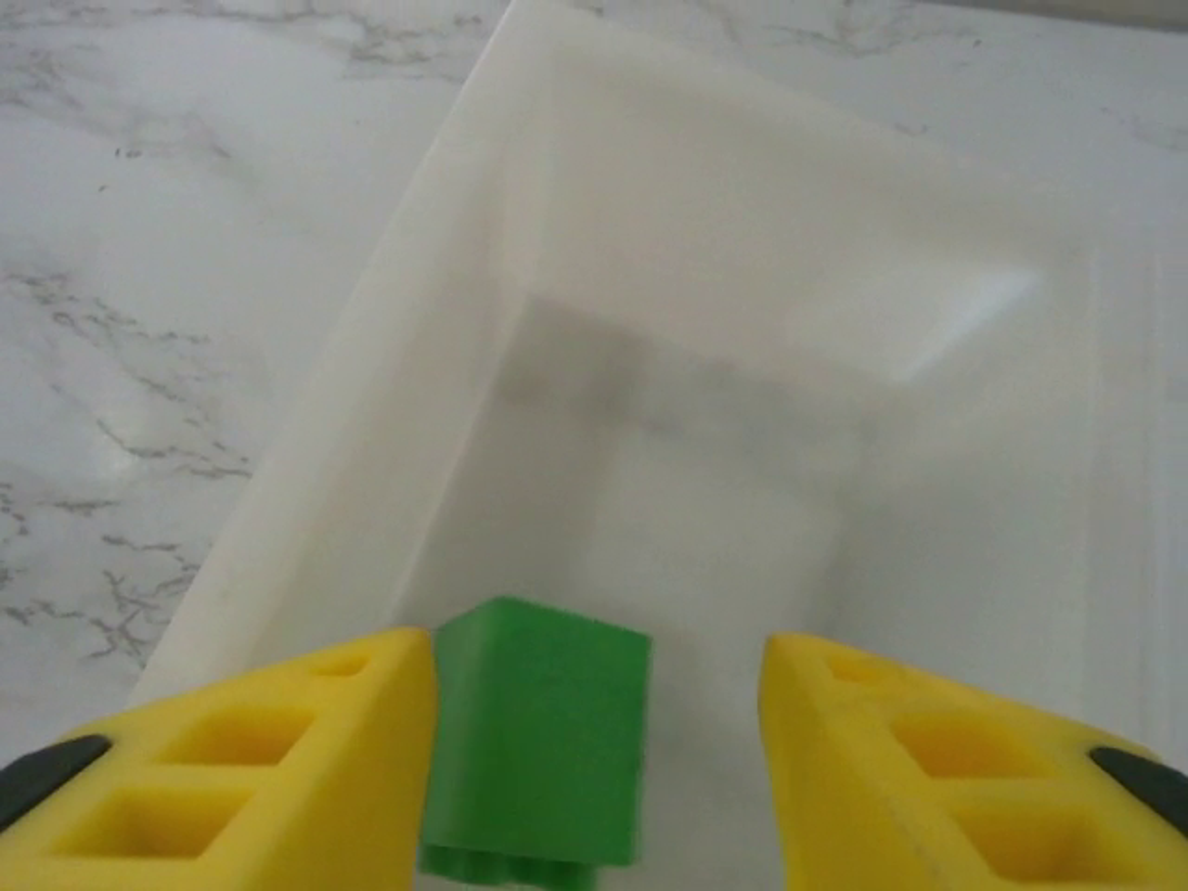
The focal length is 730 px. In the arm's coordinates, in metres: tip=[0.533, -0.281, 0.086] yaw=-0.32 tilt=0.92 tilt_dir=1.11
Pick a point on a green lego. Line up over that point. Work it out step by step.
Green lego: at (539, 743)
Spot straight below the gripper: (582, 676)
Offset right in the picture: about -0.005 m
Offset up in the picture: about -0.009 m
Picture right, in the arm's axes = (cos(yaw), sin(yaw)) = (cos(-0.32), sin(-0.32)) = (0.949, -0.315)
Picture up, in the arm's axes = (-sin(yaw), cos(yaw)) = (0.315, 0.949)
Move = offset right * picture right + offset up * picture up = -0.005 * (0.949, -0.315) + (-0.009) * (0.315, 0.949) = (-0.008, -0.007) m
Target = tip + move = (0.533, -0.281) + (-0.008, -0.007) = (0.525, -0.288) m
Distance to move = sqrt((-0.008)^2 + (-0.007)^2) = 0.011 m
Lined up before moving (within 0.02 m)? 0.011 < 0.02, so yes
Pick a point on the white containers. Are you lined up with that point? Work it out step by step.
White containers: at (427, 335)
Spot straight below the gripper: (582, 676)
Offset right in the picture: about -0.026 m
Offset up in the picture: about 0.046 m
Picture right, in the arm's axes = (cos(yaw), sin(yaw)) = (cos(-0.32), sin(-0.32)) = (0.949, -0.315)
Picture up, in the arm's axes = (-sin(yaw), cos(yaw)) = (0.315, 0.949)
Move = offset right * picture right + offset up * picture up = -0.026 * (0.949, -0.315) + 0.046 * (0.315, 0.949) = (-0.010, 0.052) m
Target = tip + move = (0.533, -0.281) + (-0.010, 0.052) = (0.523, -0.229) m
Distance to move = sqrt((-0.010)^2 + 0.052^2) = 0.053 m
Lined up (within 0.02 m)? 0.053 >= 0.02, so no
